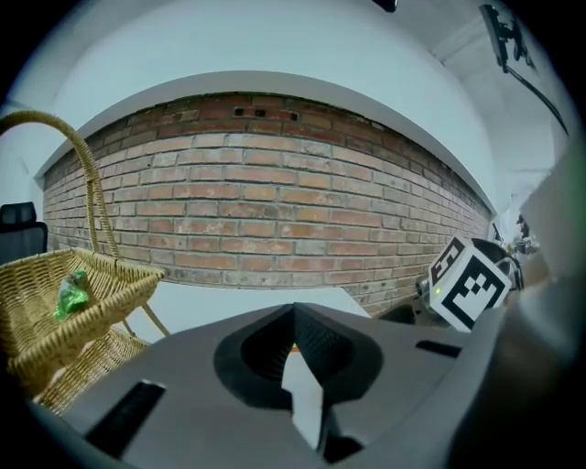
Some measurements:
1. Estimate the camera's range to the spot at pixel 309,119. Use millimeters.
412 mm
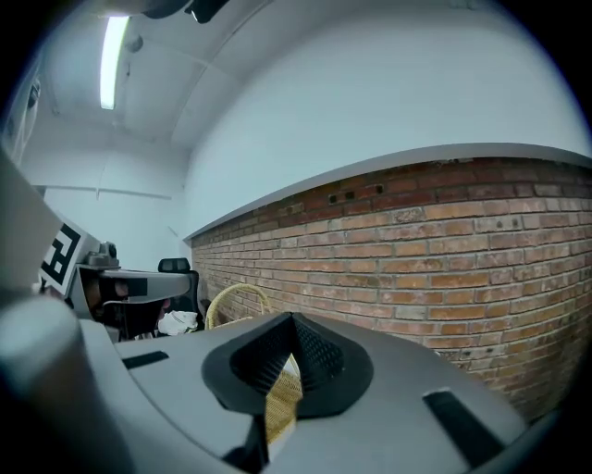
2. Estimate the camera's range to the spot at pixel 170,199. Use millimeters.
1798 mm
